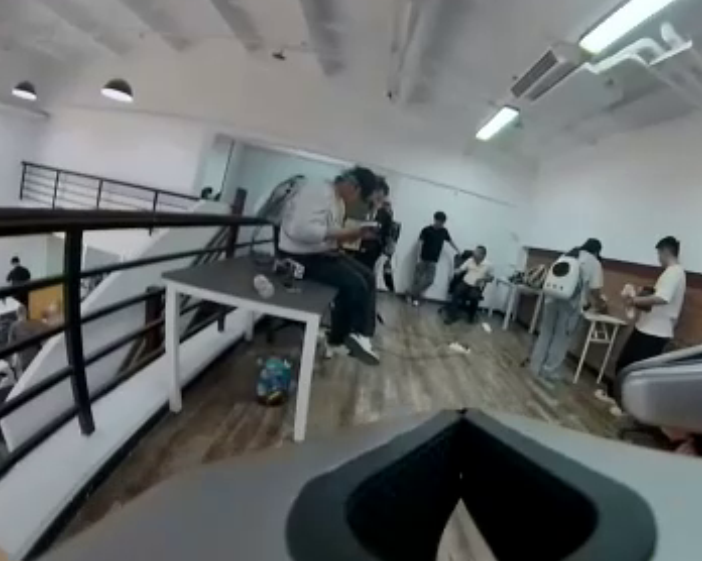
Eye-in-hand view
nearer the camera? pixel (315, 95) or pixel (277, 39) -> Pixel (277, 39)
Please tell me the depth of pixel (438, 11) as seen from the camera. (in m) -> 2.29m
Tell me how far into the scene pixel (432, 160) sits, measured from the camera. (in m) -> 4.56m
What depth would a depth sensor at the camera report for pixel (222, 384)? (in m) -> 1.95m
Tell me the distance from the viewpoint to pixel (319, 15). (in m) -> 3.04m
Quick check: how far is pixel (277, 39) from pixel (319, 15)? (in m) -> 1.12m
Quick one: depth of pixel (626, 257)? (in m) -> 2.24m
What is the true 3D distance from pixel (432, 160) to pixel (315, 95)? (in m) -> 2.15m
